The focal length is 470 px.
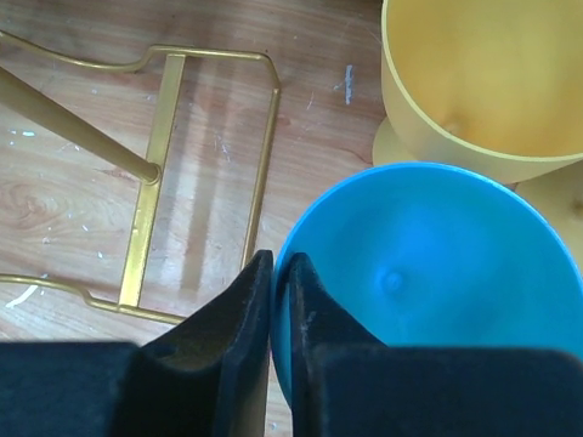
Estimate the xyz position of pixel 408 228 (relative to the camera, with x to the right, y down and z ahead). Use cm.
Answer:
(3.9, 0.3, 15.7)

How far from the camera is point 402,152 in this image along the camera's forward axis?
29.0 cm

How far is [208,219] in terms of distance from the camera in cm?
30.3

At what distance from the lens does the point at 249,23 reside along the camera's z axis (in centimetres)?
31.2

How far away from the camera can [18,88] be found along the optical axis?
5.79 inches

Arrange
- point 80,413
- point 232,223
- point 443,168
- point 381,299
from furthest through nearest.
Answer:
point 232,223, point 381,299, point 443,168, point 80,413

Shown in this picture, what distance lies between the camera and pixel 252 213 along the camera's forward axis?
11.73 inches

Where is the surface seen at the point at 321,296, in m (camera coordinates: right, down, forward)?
(0.007, 0.017, 0.105)

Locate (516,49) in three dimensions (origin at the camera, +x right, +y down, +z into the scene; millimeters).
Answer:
(95, -72, 194)

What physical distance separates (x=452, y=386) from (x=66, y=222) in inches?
12.79

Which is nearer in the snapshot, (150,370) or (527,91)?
(150,370)

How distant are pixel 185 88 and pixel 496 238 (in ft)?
0.773

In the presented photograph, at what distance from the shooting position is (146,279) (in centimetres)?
30.5

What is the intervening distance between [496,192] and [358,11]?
0.709 ft

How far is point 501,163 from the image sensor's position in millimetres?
128

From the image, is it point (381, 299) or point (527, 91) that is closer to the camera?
point (381, 299)

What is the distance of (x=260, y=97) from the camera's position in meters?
0.306

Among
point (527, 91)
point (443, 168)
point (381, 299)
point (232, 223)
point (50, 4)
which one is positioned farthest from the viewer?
point (50, 4)

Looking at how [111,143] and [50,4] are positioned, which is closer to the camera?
[111,143]

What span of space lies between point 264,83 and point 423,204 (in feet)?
0.621

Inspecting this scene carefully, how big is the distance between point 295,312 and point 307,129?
0.217 m

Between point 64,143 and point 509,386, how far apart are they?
13.37 inches

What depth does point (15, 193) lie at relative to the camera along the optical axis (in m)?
0.321
